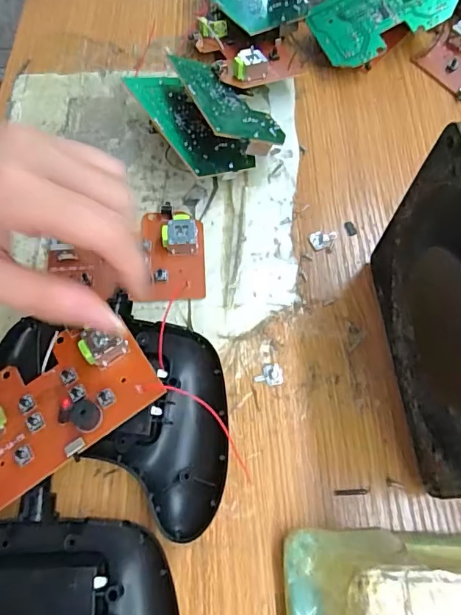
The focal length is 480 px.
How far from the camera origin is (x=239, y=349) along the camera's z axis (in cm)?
26.3

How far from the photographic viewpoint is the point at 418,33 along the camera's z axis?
0.323 meters

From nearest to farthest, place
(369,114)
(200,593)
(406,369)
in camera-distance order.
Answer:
(200,593) → (406,369) → (369,114)

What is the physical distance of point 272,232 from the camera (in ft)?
0.929

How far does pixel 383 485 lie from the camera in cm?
24.5

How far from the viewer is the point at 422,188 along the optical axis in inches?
8.19

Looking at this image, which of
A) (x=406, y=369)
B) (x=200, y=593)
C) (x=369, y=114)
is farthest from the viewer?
(x=369, y=114)

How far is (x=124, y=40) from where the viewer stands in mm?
334

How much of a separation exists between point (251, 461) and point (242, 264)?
102 millimetres

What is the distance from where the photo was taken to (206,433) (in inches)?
9.70

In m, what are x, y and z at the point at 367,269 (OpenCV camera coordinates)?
(0.076, -0.026, 0.278)

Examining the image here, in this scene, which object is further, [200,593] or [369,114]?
[369,114]

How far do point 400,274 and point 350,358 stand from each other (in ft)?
0.166

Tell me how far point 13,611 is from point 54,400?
0.082 m

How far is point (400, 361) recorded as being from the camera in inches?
10.27

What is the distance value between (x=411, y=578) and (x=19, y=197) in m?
0.194

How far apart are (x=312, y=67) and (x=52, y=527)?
31.6 centimetres

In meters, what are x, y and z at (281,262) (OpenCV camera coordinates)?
(0.027, -0.030, 0.278)

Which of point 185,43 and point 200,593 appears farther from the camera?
point 185,43

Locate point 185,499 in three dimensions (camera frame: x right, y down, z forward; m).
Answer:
(-0.022, 0.082, 0.234)

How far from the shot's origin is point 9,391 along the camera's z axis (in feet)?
0.763

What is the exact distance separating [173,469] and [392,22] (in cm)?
30.7
